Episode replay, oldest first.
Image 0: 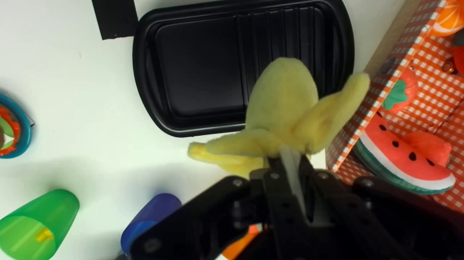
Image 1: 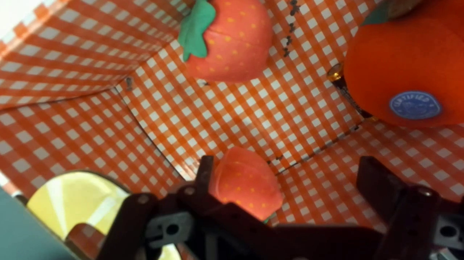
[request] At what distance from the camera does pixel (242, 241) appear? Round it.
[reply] 8 centimetres, roughly.
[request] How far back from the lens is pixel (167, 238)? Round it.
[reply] I'd estimate 11 centimetres.
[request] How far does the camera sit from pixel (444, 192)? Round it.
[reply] The depth is 16 centimetres.
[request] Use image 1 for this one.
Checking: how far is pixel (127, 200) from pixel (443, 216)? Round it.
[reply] Straight line: 13 centimetres.
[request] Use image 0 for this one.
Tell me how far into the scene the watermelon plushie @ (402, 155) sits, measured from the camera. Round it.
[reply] Its depth is about 29 centimetres.
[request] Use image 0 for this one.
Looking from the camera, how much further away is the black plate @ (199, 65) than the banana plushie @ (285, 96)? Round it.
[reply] Estimated 16 centimetres.
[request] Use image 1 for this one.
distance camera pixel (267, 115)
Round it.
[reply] 25 centimetres from the camera.
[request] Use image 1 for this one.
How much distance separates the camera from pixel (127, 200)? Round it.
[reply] Depth: 11 centimetres.
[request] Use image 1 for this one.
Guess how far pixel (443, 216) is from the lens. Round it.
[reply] It's 11 centimetres away.
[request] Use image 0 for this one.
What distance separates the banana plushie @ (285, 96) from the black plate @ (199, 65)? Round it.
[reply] Close to 19 centimetres.
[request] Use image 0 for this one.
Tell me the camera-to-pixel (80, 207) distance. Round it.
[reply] 43 centimetres or so.
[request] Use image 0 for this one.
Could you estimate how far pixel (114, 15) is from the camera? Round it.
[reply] It's roughly 32 centimetres from the lens.
